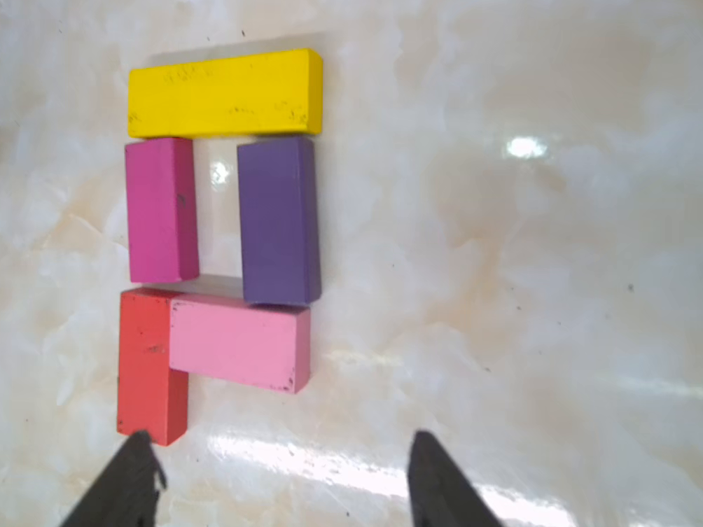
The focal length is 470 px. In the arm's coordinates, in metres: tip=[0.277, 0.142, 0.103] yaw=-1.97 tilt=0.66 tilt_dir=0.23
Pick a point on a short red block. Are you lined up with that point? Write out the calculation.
Short red block: pixel (151, 385)
Where the gripper would land if lowered straight down: (393, 355)
Offset right in the picture ≈ -0.105 m
Offset up in the picture ≈ -0.021 m
Picture right, in the arm's axes = (cos(yaw), sin(yaw)) = (cos(-1.97), sin(-1.97)) = (-0.389, -0.921)
Picture up, in the arm's axes = (-sin(yaw), cos(yaw)) = (0.921, -0.389)
Move = offset right × picture right + offset up × picture up = -0.105 × (-0.389, -0.921) + (-0.021) × (0.921, -0.389) = (0.022, 0.105) m
Target = tip + move = (0.277, 0.142) + (0.022, 0.105) = (0.299, 0.247) m
Length of the move = √(0.022² + 0.105²) = 0.107 m
Lined up (within 0.02 m)? 0.107 ≥ 0.02, so no
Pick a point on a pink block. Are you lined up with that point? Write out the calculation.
Pink block: pixel (235, 341)
Where the gripper would land if lowered straight down: (393, 355)
Offset right in the picture ≈ -0.062 m
Offset up in the picture ≈ 0.002 m
Picture right, in the arm's axes = (cos(yaw), sin(yaw)) = (cos(-1.97), sin(-1.97)) = (-0.389, -0.921)
Picture up, in the arm's axes = (-sin(yaw), cos(yaw)) = (0.921, -0.389)
Move = offset right × picture right + offset up × picture up = -0.062 × (-0.389, -0.921) + 0.002 × (0.921, -0.389) = (0.026, 0.056) m
Target = tip + move = (0.277, 0.142) + (0.026, 0.056) = (0.303, 0.198) m
Length of the move = √(0.026² + 0.056²) = 0.062 m
Lined up (within 0.02 m)? 0.062 ≥ 0.02, so no
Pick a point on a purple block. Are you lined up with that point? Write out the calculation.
Purple block: pixel (277, 175)
Where the gripper would land if lowered straight down: (393, 355)
Offset right in the picture ≈ -0.042 m
Offset up in the picture ≈ 0.065 m
Picture right, in the arm's axes = (cos(yaw), sin(yaw)) = (cos(-1.97), sin(-1.97)) = (-0.389, -0.921)
Picture up, in the arm's axes = (-sin(yaw), cos(yaw)) = (0.921, -0.389)
Move = offset right × picture right + offset up × picture up = -0.042 × (-0.389, -0.921) + 0.065 × (0.921, -0.389) = (0.076, 0.013) m
Target = tip + move = (0.277, 0.142) + (0.076, 0.013) = (0.353, 0.155) m
Length of the move = √(0.076² + 0.013²) = 0.077 m
Lined up (within 0.02 m)? 0.077 ≥ 0.02, so no
